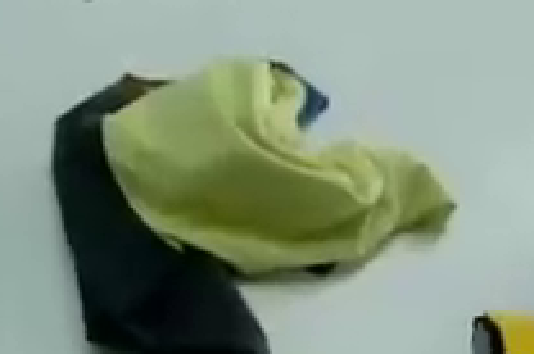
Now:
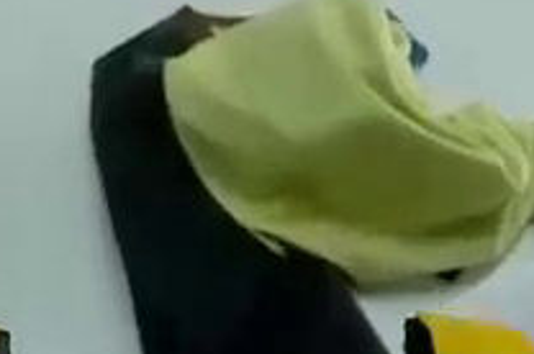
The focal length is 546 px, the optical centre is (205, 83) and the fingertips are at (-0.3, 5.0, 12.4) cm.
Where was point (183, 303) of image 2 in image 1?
[114, 288]
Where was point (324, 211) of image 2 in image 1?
[216, 222]
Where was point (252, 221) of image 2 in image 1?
[164, 230]
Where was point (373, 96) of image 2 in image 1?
[243, 138]
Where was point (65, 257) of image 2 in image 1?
[32, 258]
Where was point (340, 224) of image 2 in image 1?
[228, 231]
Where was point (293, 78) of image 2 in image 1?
[191, 127]
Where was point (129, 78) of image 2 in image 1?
[79, 130]
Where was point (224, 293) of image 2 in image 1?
[141, 280]
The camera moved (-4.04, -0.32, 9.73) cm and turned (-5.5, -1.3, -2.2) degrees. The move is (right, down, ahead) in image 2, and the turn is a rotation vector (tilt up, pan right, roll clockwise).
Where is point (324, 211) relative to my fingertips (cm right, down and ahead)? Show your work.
Same point in image 1: (216, 222)
Lens distortion: small
Without the rotation = (216, 222) rotated by (5.5, 1.3, 2.2) degrees = (224, 168)
Shift in x = 224 - 324 = -100 px
Pixels from centre = 224 - 205 = 19 px
Depth = (focal length * move right - pixels from centre * move ahead) / shift = (546 * (-4.04) - 19 * 9.73) / (-100) = (-2205.84 - 184.87) / (-100) = -2390.71 / (-100) = 23.9 cm
Right of the camera ~ 5.4 cm
Down from the camera ~ 5.8 cm
From the fingertips = (right, down, depth) - fingertips = (5.4, 5.8, 23.9) - (-0.3, 5.0, 12.4) = (5.7, 0.8, 11.5) cm
Between the fingers? no
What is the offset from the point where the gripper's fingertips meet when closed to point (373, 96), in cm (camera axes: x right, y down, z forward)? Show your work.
Same point in image 1: (243, 138)
Lens distortion: small
Without the rotation = (243, 138) rotated by (5.5, 1.3, 2.2) degrees = (254, 87)
Shift in x = 254 - 373 = -119 px
Pixels from centre = 254 - 205 = 49 px
Depth = (focal length * move right - pixels from centre * move ahead) / shift = (546 * (-4.04) - 49 * 9.73) / (-119) = (-2205.84 - 476.77) / (-119) = -2682.61 / (-119) = 22.5 cm
Right of the camera ~ 7.2 cm
Down from the camera ~ 0.5 cm
From the fingertips = (right, down, depth) - fingertips = (7.2, 0.5, 22.5) - (-0.3, 5.0, 12.4) = (7.5, -4.5, 10.1) cm
Between the fingers? no
